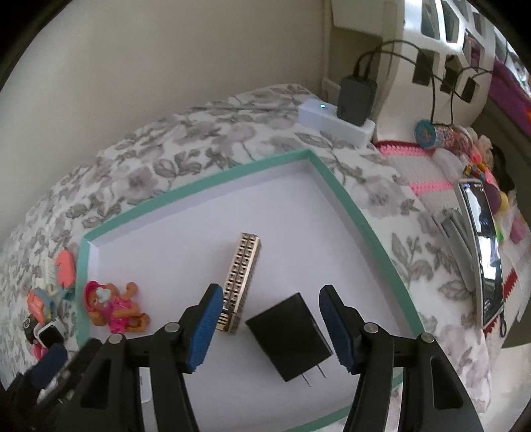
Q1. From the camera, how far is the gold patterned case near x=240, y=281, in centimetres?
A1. about 14.8 centimetres

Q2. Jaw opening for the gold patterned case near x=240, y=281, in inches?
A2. about 0.7 inches

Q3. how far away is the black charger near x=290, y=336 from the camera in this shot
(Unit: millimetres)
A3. about 119 millimetres

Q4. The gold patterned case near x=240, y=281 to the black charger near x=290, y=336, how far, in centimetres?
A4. about 5.5 centimetres

